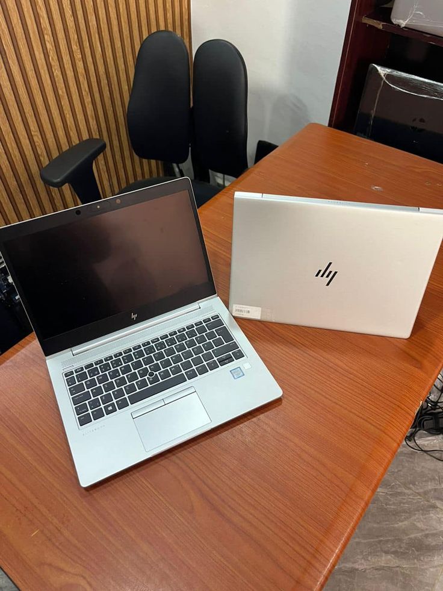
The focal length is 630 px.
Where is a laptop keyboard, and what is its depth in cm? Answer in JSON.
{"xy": [150, 368], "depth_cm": 107.1}
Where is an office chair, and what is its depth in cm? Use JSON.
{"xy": [174, 117], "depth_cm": 181.3}
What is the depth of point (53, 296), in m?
1.052
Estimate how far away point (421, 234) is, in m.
1.018
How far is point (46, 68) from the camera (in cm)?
184.6
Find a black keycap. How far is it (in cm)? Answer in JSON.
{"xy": [157, 388], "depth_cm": 104.8}
